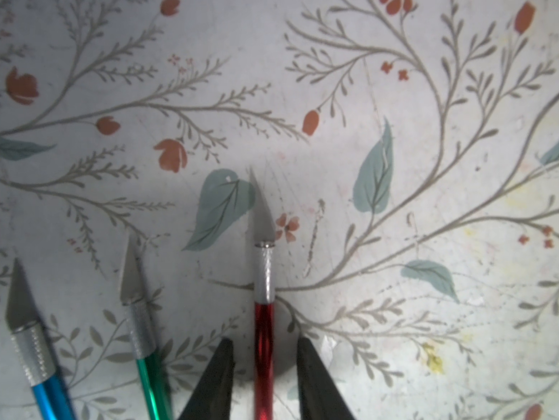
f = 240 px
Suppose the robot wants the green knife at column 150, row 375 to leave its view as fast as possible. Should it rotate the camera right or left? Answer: right
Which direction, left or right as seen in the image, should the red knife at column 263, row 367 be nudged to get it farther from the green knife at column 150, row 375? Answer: right
